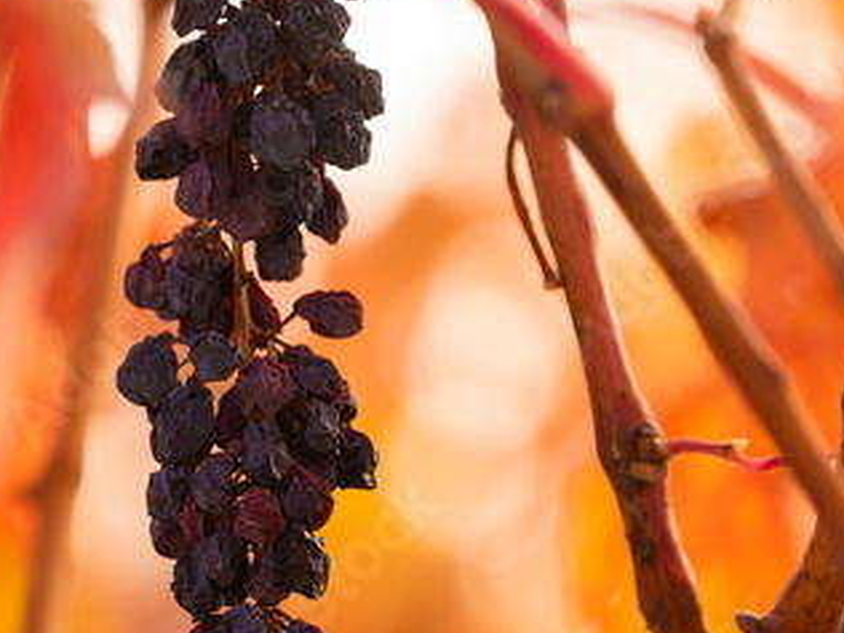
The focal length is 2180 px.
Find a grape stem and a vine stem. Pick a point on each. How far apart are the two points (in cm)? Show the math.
Grape stem: at (241, 300), depth ~ 37.2 cm
Vine stem: at (725, 452), depth ~ 39.4 cm
Difference in the image plane ~ 9.2 cm
Depth difference = 39.4 - 37.2 = 2.2 cm
Distance = sqrt(difference in the image plane**2 + depth difference**2) = sqrt(9.2**2 + 2.2**2) = 9.5 cm
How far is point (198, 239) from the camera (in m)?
0.37
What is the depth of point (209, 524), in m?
0.37
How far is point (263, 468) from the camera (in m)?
0.36
